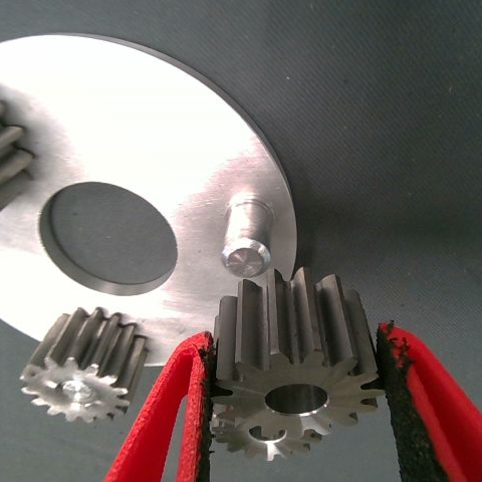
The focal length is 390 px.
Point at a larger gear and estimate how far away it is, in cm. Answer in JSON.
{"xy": [297, 367], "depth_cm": 8.0}
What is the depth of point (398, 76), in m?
0.11
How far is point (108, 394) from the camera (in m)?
0.15
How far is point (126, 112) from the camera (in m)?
0.11
